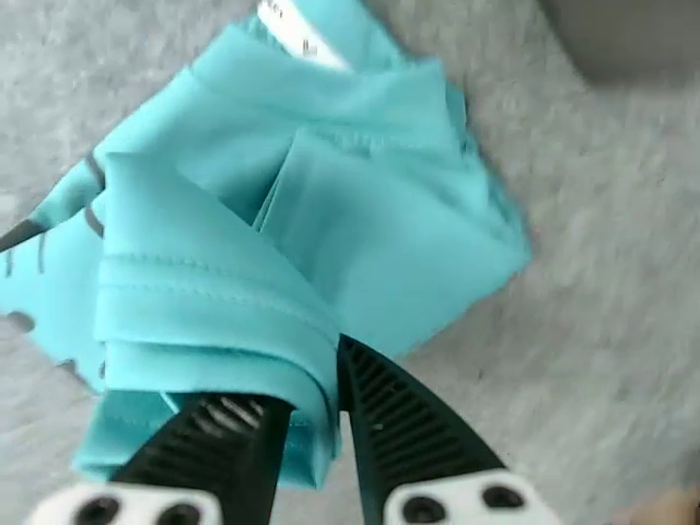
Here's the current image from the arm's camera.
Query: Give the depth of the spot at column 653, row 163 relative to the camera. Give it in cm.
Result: 18.8 cm
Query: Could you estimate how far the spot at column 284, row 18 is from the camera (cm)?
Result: 16.3 cm
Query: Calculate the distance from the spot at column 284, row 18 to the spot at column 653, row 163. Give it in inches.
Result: 5.7 in
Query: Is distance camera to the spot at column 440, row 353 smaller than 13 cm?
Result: No
